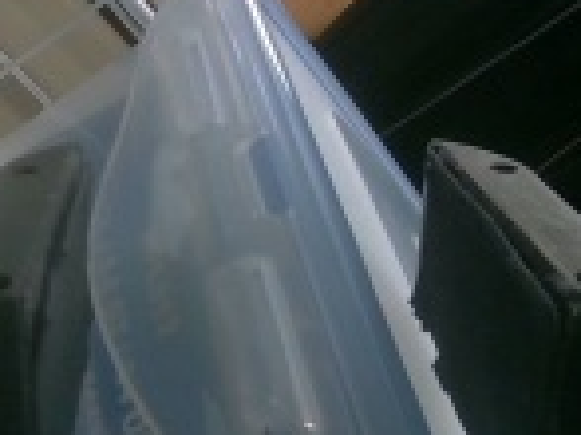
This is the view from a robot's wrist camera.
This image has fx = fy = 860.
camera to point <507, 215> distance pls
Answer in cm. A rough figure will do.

Point <507, 215> sits about 9 cm away.

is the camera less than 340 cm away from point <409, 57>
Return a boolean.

true

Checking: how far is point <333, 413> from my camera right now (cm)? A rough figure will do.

Roughly 9 cm from the viewpoint.

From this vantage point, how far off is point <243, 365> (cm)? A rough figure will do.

Somewhere near 9 cm.

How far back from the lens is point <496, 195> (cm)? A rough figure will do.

10 cm or so.

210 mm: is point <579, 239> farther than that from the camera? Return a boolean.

false

